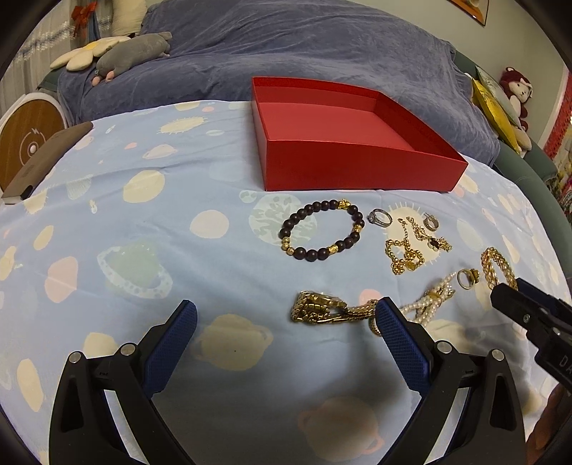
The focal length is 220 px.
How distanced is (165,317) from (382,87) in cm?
92.8

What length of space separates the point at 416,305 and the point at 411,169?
13.3 cm

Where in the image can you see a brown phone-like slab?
[47, 161]

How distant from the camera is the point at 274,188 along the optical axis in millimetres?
183

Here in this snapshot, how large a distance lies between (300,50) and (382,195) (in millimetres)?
1013

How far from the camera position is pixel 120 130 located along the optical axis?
245 mm

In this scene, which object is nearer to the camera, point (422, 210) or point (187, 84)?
point (422, 210)

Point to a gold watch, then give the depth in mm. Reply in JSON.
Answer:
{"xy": [321, 309], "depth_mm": 119}

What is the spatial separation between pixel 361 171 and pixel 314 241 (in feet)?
0.259

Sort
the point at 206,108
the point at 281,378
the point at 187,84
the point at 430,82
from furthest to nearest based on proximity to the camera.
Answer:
1. the point at 430,82
2. the point at 187,84
3. the point at 206,108
4. the point at 281,378

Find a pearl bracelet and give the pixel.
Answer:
(434, 302)

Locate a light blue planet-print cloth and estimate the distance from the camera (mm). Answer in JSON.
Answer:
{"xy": [142, 250], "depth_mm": 135}

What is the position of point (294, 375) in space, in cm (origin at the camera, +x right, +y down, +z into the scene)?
(0.4, 7.2, 10.3)

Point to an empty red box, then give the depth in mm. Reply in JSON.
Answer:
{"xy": [353, 167], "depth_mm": 176}

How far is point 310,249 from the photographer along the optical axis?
5.83 inches

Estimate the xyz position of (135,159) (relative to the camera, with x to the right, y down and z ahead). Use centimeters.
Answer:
(-17.3, -9.3, 19.7)

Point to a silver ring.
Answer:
(380, 216)

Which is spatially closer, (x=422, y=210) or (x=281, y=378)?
(x=281, y=378)

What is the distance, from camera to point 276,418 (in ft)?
0.286

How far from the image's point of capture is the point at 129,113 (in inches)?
11.36

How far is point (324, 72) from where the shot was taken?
24.11 inches

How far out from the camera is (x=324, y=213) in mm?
179

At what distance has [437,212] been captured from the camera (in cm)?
20.1
